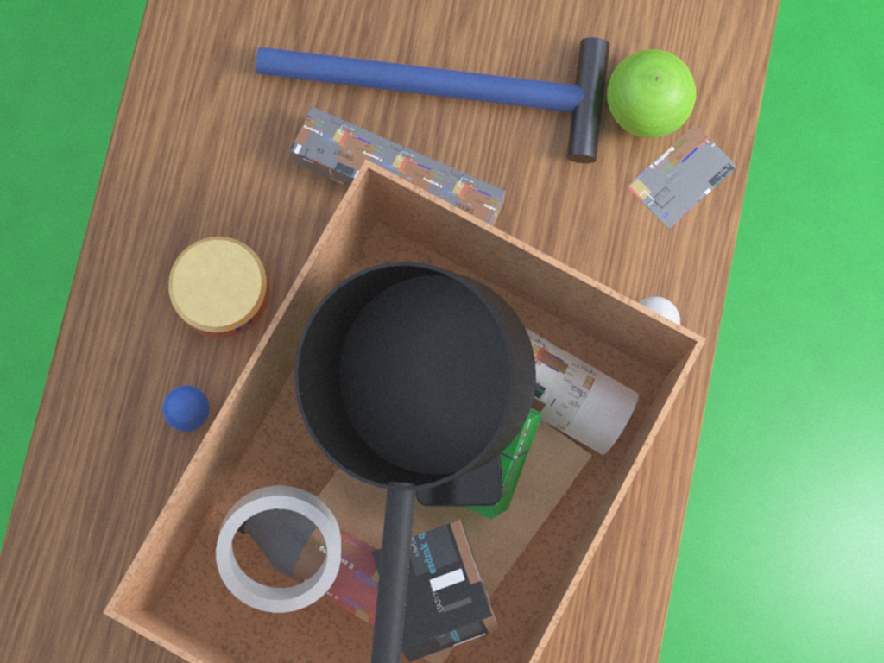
What depth does the camera see the point at 756,401 at?
A. 2.21 m
B. 4.43 m
C. 8.87 m
D. 17.74 m
Answer:
A
Find out if the point at 384,461 is farther than 2 m from the camera
A. No
B. Yes
Answer:
A
For this image, determine the depth of the ball @ 186,408.
A. 2.73 m
B. 5.75 m
C. 0.62 m
D. 1.30 m
Answer:
D
I want to know how far the point at 217,572 is from the camera.
A. 0.75 m
B. 1.31 m
Answer:
B
How far do you reckon the box @ 353,144 is from the ball @ 186,408?
A. 0.39 m
B. 0.27 m
Answer:
B
How far back from the lens is the box @ 353,144?
A. 1.34 m
B. 0.14 m
C. 0.63 m
D. 0.30 m
Answer:
A
is the can @ 219,287 further away than 0.8 m from cam
A. No
B. Yes
Answer:
B
Camera-to-point at 442,317 range?
A. 4.51 m
B. 1.22 m
C. 2.35 m
D. 8.66 m
Answer:
B
